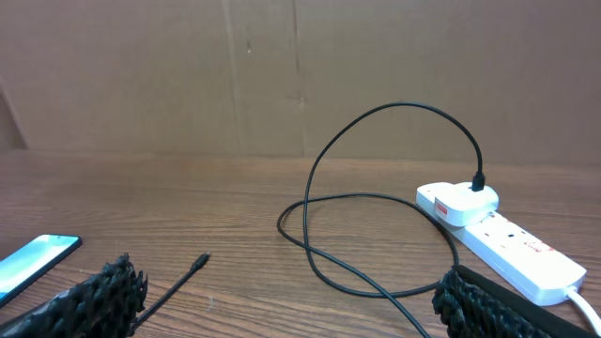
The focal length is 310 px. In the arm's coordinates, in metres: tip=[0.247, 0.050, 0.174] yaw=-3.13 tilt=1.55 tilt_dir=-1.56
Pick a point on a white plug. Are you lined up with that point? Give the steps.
White plug: at (541, 272)
Spot straight below the gripper: below the image
Offset right in the image ~ 0.224 m
Offset up in the image ~ 0.152 m
Image right, in the arm's axes = (cos(yaw), sin(yaw)) = (cos(-3.13), sin(-3.13)) = (-1.000, -0.012)
Image up, in the arm's axes = (-sin(yaw), cos(yaw)) = (0.012, -1.000)
Move = offset right * image right + offset up * image up = 0.224 * (-1.000, -0.012) + 0.152 * (0.012, -1.000) = (-0.222, -0.155) m
New position = tip + move = (0.247, 0.050) + (-0.222, -0.155) = (0.025, -0.105) m
Distance to move = sqrt((-0.222)**2 + (-0.155)**2) = 0.271 m
Lined up (within 0.02 m)? 0.271 >= 0.02, so no
